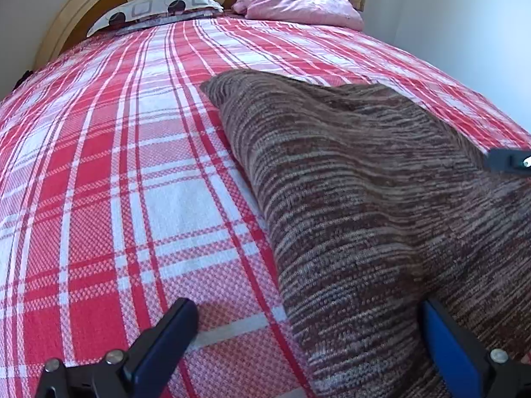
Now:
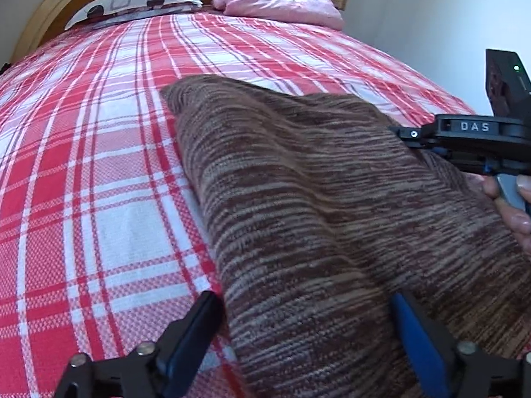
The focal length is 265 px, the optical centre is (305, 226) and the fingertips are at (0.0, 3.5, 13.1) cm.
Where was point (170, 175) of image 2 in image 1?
[217, 158]
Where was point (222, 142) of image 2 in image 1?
[268, 121]
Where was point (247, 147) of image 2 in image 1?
[291, 124]
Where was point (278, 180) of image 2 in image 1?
[321, 149]
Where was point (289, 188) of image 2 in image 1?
[331, 156]
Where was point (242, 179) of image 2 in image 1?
[288, 149]
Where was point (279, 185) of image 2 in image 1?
[322, 153]
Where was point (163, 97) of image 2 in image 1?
[203, 91]
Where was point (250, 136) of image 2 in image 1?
[293, 115]
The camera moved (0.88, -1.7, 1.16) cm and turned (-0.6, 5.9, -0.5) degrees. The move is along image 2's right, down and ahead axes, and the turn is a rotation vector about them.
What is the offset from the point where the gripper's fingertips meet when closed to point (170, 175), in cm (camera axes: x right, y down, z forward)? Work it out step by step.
In image 1: (217, 158)
Lens distortion: large, but it has little effect on this depth
Corrected for the turn = (217, 158) rotated by (0.6, -5.9, 0.5) degrees = (186, 151)
Parallax in y = 151 - 175 = -24 px
Pixels from centre = 151 - 226 = -75 px
Depth = (focal length * move down - pixels from centre * move ahead) / parallax = (265 * (-1.7) - (-75) * 1.16) / (-24) = (-450.5 - (-87)) / (-24) = -363.5 / (-24) = 15.1 cm
Right of the camera ≈ -8.6 cm
Down from the camera ≈ -3.2 cm
From the fingertips = (right, down, depth) - fingertips = (-8.6, -3.2, 15.1) - (0.0, 3.5, 13.1) = (-8.6, -6.7, 2.0) cm
Between the fingers? no
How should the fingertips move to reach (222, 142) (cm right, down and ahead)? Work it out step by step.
In image 1: (268, 121)
Lens distortion: small
Corrected for the turn = (268, 121) rotated by (0.6, -5.9, 0.5) degrees = (240, 115)
Parallax in y = 115 - 142 = -27 px
Pixels from centre = 115 - 226 = -111 px
Depth = (focal length * move down - pixels from centre * move ahead) / parallax = (265 * (-1.7) - (-111) * 1.16) / (-27) = (-450.5 - (-128.76)) / (-27) = -321.74 / (-27) = 11.9 cm
Right of the camera ≈ -4.0 cm
Down from the camera ≈ -4.0 cm
From the fingertips = (right, down, depth) - fingertips = (-4.0, -4.0, 11.9) - (0.0, 3.5, 13.1) = (-4.0, -7.5, -1.2) cm
Between the fingers? no
